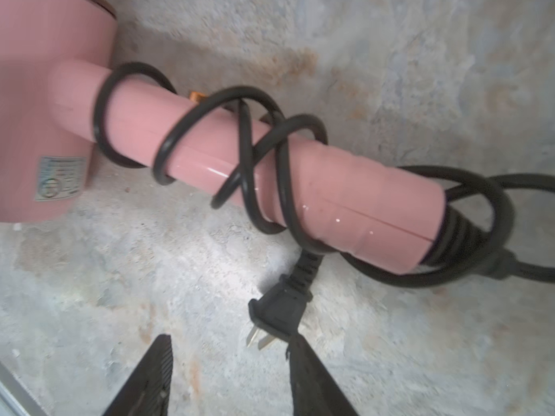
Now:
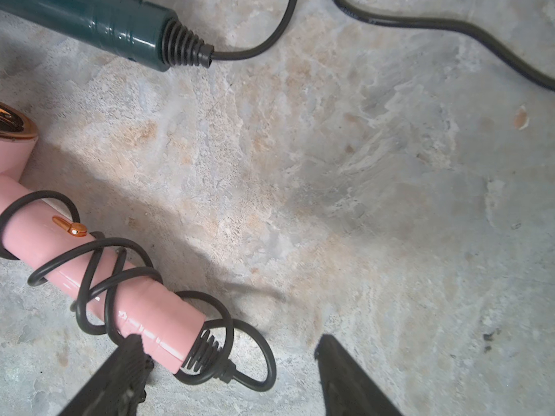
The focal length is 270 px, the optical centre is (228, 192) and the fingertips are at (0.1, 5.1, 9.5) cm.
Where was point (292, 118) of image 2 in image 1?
out of view
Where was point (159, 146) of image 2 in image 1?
[316, 89]
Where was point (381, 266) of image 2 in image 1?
out of view
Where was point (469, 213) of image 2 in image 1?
out of view
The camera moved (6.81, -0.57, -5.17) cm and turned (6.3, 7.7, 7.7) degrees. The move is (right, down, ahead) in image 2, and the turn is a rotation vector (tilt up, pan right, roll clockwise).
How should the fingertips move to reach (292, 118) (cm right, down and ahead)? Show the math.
In image 1: out of view, so can't triangulate
Depth ≈ 17.3 cm
Right of the camera ≈ 4.1 cm
Down from the camera ≈ -4.4 cm
Offset = (right, down, depth) − fingertips = (4.1, -4.4, 17.3) − (0.1, 5.1, 9.5) = (4.0, -9.5, 7.8) cm
Would closing now pinch that exact spot? no
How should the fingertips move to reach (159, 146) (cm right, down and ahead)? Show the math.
In image 1: (316, 89)
Lens distortion: small
Without the rotation = (316, 89) rotated by (-6.3, -7.7, -7.7) degrees = (263, 117)
Parallax in x = 263 − 159 = 104 px
Pixels from centre = 263 − 228 = 35 px
Depth = (focal length × move right − pixels from centre × move ahead) ÷ parallax = (270 × 6.81 − 35 × (-5.17)) ÷ 104 = (1838.7 − (-180.95)) ÷ 104 = 2019.65 ÷ 104 = 19.4 cm
Right of the camera ≈ -4.9 cm
Down from the camera ≈ -3.1 cm
Offset = (right, down, depth) − fingertips = (-4.9, -3.1, 19.4) − (0.1, 5.1, 9.5) = (-5.0, -8.2, 9.9) cm
Would closing now pinch that exact spot? no
